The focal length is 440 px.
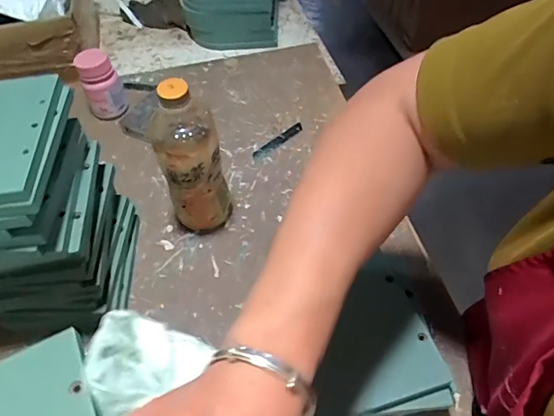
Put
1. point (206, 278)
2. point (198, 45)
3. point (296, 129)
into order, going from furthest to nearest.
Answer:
1. point (198, 45)
2. point (296, 129)
3. point (206, 278)

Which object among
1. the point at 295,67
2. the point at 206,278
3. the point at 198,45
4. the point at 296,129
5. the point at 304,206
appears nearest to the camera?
the point at 304,206

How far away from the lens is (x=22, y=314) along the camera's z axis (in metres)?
0.46

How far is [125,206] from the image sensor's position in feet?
1.79

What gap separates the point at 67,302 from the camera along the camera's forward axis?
1.477ft

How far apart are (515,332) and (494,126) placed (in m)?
0.13

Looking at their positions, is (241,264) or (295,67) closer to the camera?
(241,264)

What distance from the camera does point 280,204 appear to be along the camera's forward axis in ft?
1.95

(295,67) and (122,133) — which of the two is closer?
(122,133)

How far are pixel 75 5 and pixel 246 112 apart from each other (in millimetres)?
357

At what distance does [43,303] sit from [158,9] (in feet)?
2.44

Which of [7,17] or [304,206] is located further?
[7,17]

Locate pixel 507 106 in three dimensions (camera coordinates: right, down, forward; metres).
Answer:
(0.127, -0.056, 0.245)

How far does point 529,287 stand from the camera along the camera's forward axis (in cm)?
27.2

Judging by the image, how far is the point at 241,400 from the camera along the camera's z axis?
0.717 ft

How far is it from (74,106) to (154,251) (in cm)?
29.1

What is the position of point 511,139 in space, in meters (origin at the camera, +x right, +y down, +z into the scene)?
(0.136, -0.040, 0.258)

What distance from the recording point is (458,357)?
0.46 meters

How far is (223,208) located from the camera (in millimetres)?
548

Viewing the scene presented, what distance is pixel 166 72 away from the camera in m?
0.82

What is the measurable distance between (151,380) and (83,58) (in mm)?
545

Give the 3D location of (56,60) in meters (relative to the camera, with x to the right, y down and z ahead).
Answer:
(-0.397, -0.265, 0.772)

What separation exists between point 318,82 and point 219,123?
0.643ft
